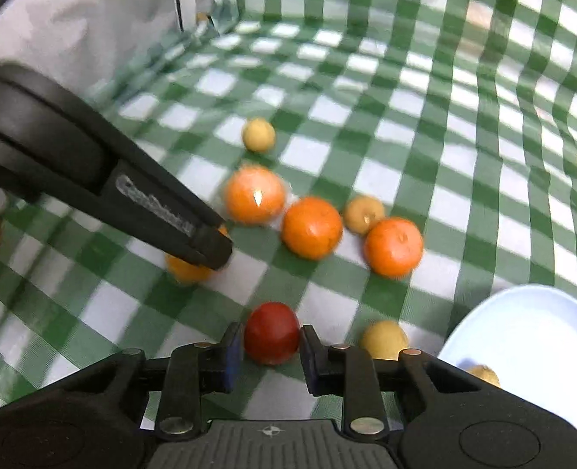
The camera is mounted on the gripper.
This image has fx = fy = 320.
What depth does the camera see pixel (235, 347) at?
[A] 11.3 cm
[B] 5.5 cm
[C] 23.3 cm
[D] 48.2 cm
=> A
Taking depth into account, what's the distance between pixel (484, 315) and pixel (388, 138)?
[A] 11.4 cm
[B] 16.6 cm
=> B
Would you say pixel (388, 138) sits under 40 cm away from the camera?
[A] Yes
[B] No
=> A
